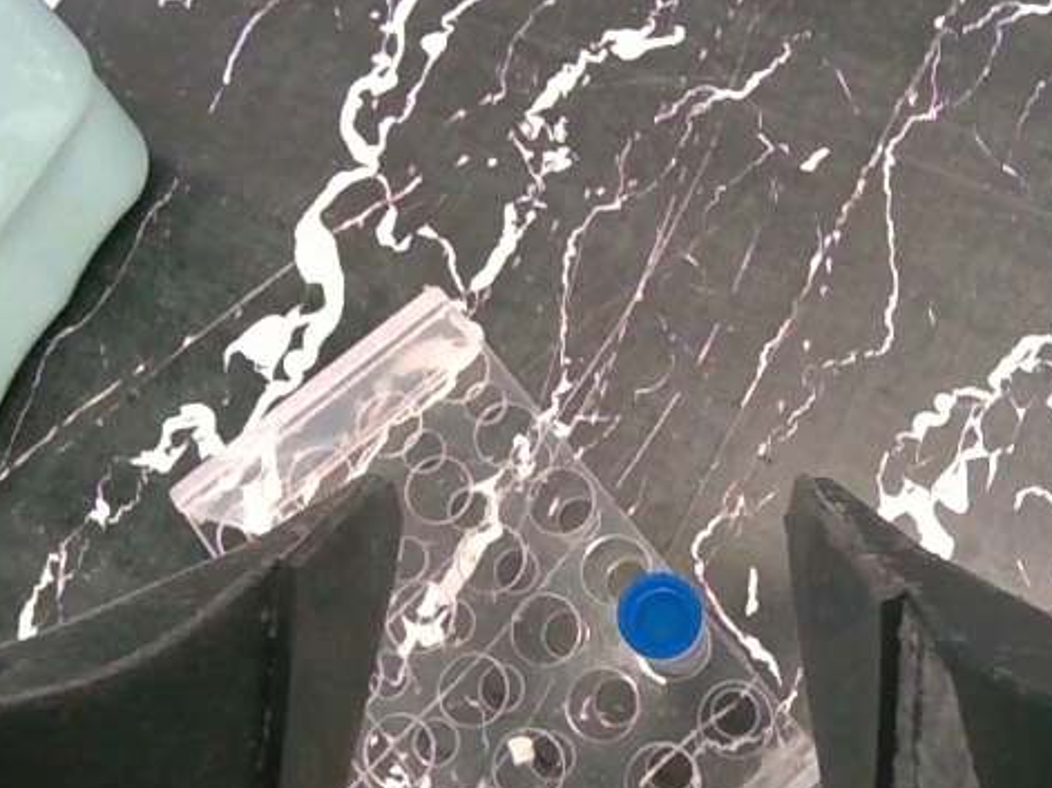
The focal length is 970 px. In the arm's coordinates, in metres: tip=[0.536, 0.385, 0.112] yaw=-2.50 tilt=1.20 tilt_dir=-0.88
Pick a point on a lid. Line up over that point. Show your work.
Lid: at (660, 608)
Where the gripper would land: (641, 570)
Offset right in the picture ~ 0.010 m
Offset up in the picture ~ -0.016 m
Picture right, in the arm's axes = (cos(yaw), sin(yaw)) = (cos(-2.50), sin(-2.50)) = (-0.801, -0.598)
Picture up, in the arm's axes = (-sin(yaw), cos(yaw)) = (0.598, -0.801)
Move = offset right * picture right + offset up * picture up = 0.010 * (-0.801, -0.598) + (-0.016) * (0.598, -0.801) = (-0.018, 0.007) m
Target = tip + move = (0.536, 0.385) + (-0.018, 0.007) = (0.518, 0.392) m
Length of the move = sqrt((-0.018)**2 + 0.007**2) = 0.019 m
Lined up already (within 0.02 m)? 0.019 < 0.02, so yes
